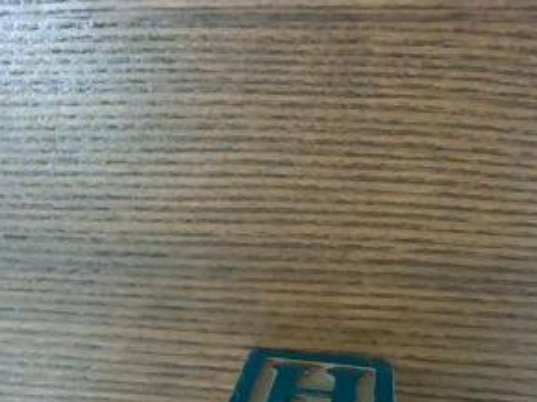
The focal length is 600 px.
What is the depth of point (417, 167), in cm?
11.2
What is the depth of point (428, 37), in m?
0.10
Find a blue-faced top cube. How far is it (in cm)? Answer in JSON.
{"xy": [313, 393], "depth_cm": 10.8}
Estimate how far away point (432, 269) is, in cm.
11.8
